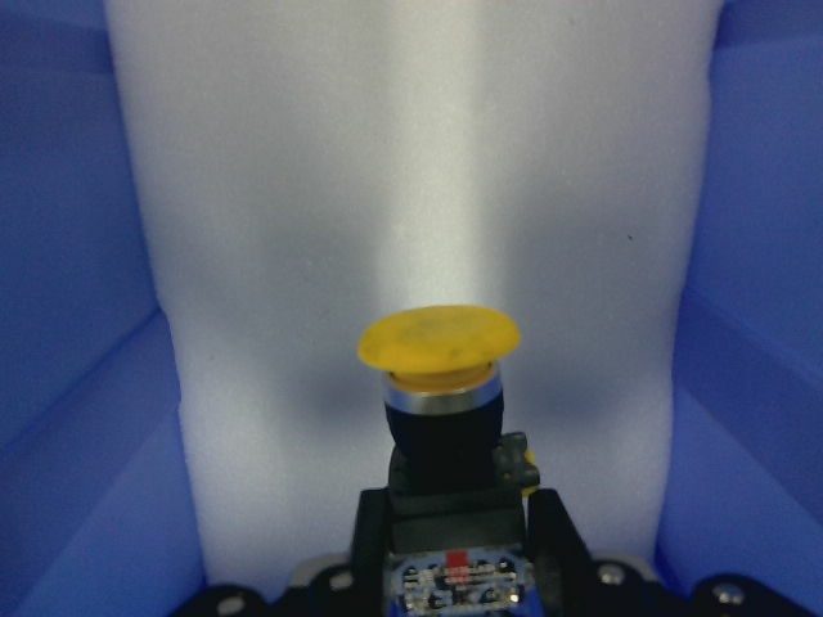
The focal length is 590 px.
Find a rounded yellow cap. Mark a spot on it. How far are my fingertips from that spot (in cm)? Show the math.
Where the fingertips would meet: at (459, 528), depth ≈ 16.0 cm
Rounded yellow cap: at (432, 341), depth ≈ 14.4 cm
Ahead = object depth − fingertip depth = 14.4 − 16.0 = -1.6 cm
Right of the fingertips ≈ -0.8 cm
Down from the fingertips ≈ -5.1 cm
Total distance = √(ahead² + right² + down²) = √((-1.6)² + (-0.8)² + (-5.1)²) = 5.4 cm
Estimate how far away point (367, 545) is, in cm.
12.7
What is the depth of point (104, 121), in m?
0.172
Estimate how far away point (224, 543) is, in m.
0.234
